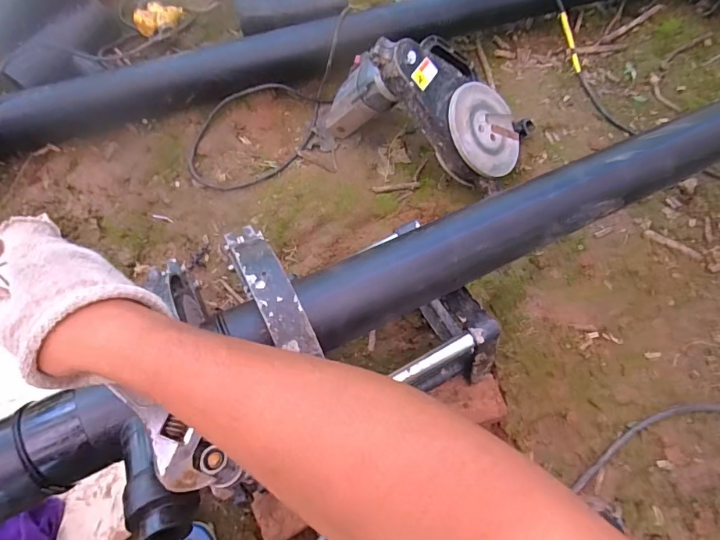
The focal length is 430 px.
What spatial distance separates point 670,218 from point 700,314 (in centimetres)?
19.0

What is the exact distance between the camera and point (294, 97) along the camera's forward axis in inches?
35.82

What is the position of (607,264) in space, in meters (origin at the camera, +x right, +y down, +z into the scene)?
(0.447, -0.009, 0.783)

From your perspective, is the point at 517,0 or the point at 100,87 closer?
the point at 100,87

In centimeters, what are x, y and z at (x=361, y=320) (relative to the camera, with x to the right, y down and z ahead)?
(0.2, 5.4, 46.4)

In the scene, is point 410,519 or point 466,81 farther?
point 466,81

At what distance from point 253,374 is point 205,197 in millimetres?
677

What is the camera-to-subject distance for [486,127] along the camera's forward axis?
761mm

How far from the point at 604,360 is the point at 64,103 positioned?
106.6cm

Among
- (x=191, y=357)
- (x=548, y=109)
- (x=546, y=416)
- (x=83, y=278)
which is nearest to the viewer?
(x=191, y=357)

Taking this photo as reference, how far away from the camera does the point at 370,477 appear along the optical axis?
189mm

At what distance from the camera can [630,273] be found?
2.544ft

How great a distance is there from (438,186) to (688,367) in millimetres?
525

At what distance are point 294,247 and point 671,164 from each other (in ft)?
1.943

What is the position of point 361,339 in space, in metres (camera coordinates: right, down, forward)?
(0.003, 0.116, 0.727)

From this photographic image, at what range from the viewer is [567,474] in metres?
0.666

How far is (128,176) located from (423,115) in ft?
1.839

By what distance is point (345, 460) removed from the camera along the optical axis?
0.195m

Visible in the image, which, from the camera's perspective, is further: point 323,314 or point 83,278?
point 323,314

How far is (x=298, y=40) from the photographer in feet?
2.821

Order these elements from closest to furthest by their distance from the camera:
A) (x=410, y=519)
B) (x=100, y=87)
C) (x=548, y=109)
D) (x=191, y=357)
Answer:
(x=410, y=519)
(x=191, y=357)
(x=100, y=87)
(x=548, y=109)

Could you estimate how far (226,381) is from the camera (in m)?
0.223

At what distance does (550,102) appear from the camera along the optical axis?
0.914 metres
